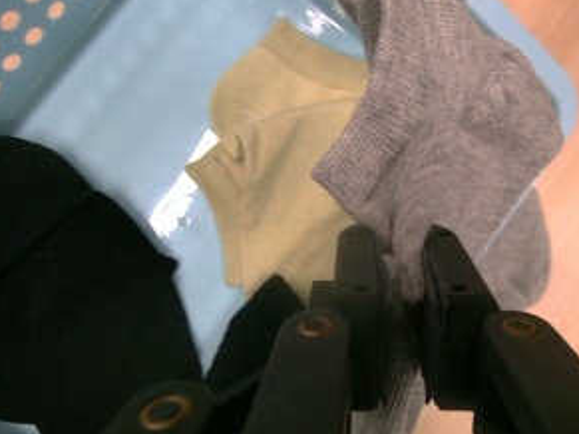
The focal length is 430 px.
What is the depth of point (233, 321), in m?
0.230
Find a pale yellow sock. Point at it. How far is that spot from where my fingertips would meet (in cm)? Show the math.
Where the fingertips would meet: at (389, 259), depth ≈ 11.4 cm
Pale yellow sock: at (289, 92), depth ≈ 22.1 cm
Forward = object depth − fingertip depth = 22.1 − 11.4 = 10.7 cm
Right of the fingertips ≈ -4.2 cm
Down from the fingertips ≈ -7.8 cm
Distance = √(forward² + right² + down²) = √(10.7² + (-4.2)² + (-7.8)²) = 13.9 cm
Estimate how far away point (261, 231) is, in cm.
22.2
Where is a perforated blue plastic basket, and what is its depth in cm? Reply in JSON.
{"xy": [74, 70], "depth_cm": 21.0}
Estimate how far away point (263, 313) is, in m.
0.226
